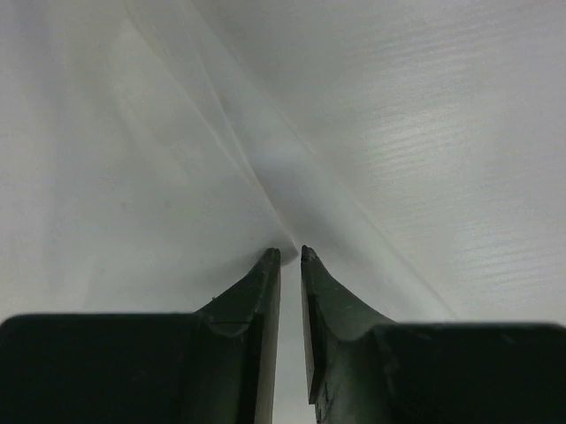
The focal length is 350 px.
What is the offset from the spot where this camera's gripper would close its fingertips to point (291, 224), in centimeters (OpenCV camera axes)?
(0.1, -1.4, 0.5)

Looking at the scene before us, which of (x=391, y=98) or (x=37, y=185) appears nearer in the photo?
(x=391, y=98)

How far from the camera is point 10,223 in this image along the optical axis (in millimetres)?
168

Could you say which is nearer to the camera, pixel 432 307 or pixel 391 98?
pixel 391 98

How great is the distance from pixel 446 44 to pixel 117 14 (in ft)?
0.411

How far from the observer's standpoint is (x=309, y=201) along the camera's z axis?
0.490ft

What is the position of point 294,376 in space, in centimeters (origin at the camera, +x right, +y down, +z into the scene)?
(0.4, 8.7, 18.2)

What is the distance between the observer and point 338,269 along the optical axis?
0.159m

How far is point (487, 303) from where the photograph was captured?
158mm

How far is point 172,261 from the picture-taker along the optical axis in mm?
163

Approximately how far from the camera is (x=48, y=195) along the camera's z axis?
0.159 meters

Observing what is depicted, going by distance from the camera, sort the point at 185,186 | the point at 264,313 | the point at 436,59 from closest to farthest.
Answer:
the point at 264,313 → the point at 436,59 → the point at 185,186

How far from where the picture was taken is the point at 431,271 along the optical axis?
0.510 ft

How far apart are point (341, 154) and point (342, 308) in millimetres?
77

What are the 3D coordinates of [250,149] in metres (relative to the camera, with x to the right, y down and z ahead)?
(-0.015, -0.026, 0.143)

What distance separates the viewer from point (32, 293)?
0.602ft

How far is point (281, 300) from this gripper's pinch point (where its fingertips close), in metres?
0.029

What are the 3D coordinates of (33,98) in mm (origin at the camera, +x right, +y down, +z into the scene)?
(-109, -49, 146)

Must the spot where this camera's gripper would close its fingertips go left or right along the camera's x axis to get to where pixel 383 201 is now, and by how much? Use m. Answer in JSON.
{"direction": "right", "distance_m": 0.040}

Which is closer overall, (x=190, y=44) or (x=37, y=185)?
(x=190, y=44)

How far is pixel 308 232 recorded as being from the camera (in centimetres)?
15.4

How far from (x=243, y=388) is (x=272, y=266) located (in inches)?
2.34

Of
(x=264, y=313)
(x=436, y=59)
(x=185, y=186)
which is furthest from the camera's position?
(x=185, y=186)

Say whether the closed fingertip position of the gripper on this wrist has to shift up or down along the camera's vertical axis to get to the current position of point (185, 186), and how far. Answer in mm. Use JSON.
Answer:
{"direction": "up", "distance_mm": 30}

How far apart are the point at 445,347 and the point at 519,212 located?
139 millimetres

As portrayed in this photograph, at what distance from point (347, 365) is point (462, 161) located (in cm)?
11.7
